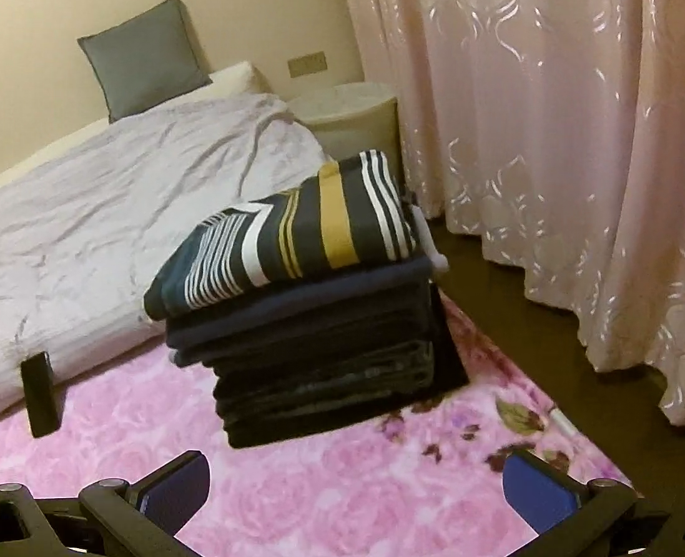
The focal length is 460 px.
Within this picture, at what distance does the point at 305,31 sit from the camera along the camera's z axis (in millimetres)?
1787

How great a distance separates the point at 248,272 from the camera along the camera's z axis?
0.498m

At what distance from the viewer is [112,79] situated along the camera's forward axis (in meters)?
1.507

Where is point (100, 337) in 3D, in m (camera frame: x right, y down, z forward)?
(-0.475, 0.102, 0.816)

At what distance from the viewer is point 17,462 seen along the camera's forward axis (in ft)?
2.212

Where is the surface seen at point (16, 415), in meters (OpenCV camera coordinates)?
(-0.693, 0.261, 0.770)

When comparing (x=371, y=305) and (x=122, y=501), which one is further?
(x=371, y=305)

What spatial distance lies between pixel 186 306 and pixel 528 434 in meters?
0.457

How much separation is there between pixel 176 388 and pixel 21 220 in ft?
3.114

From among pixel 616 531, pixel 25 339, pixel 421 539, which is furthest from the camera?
pixel 25 339

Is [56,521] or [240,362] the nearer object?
[56,521]

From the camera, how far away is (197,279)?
0.507 metres

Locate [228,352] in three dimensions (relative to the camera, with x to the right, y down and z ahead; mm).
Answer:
(-137, 86, 540)

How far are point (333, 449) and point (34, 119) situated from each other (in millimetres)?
1728

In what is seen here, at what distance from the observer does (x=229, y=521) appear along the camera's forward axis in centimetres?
55.2

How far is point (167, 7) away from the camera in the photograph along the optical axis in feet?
4.855

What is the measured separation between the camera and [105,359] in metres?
0.835

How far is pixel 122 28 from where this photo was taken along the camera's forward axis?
144.3 cm

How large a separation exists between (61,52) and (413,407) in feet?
5.786

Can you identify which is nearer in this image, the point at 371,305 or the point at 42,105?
the point at 371,305

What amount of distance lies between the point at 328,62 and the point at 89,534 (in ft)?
6.878

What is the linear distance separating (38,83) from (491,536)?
1.971 m

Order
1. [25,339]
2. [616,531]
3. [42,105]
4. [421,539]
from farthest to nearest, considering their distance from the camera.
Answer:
[42,105] > [25,339] > [421,539] > [616,531]
